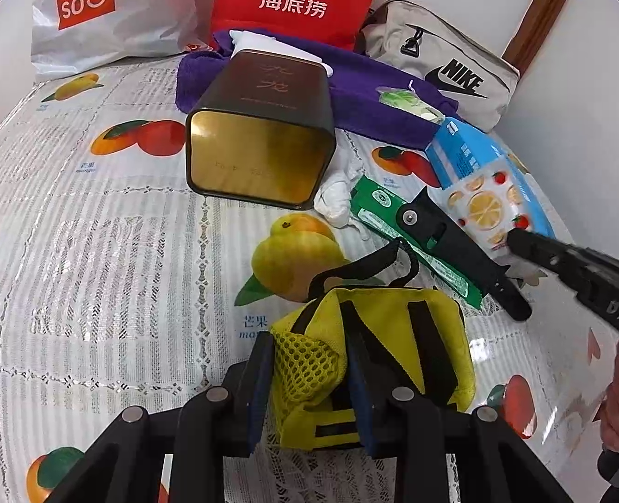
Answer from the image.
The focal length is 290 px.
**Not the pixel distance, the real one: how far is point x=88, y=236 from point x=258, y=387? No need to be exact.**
13 cm

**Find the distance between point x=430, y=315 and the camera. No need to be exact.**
14 cm

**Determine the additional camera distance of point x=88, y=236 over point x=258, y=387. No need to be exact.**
5 cm

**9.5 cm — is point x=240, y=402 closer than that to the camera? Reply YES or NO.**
YES

